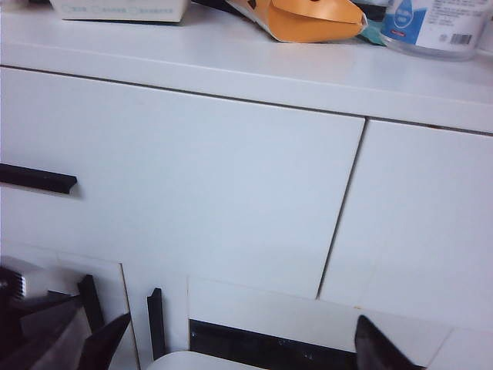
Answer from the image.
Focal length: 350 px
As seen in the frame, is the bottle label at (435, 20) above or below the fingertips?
above
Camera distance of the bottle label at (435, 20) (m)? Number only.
0.274
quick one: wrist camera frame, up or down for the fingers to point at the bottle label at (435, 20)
up
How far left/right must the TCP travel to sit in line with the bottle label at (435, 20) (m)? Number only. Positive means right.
0.148
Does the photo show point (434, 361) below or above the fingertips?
below
